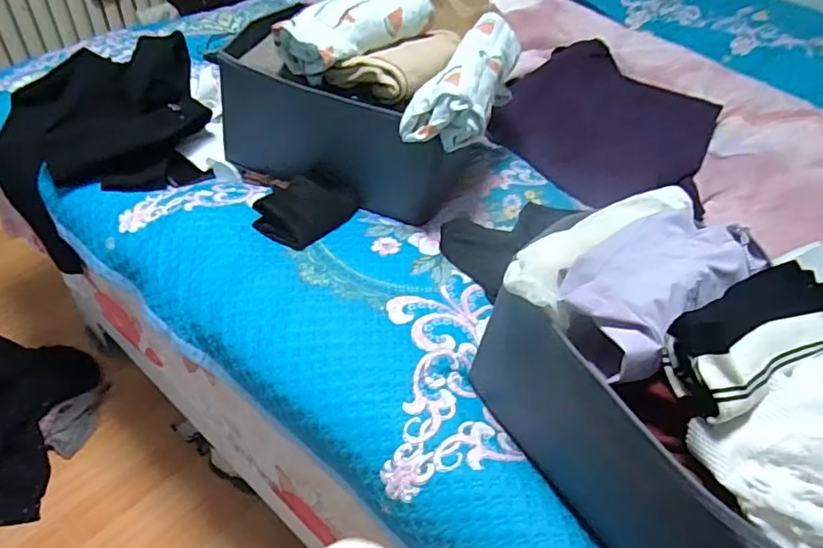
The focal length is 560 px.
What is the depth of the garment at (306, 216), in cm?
84.7
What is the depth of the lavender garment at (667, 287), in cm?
53.5
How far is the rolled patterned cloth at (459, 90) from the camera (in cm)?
80.5
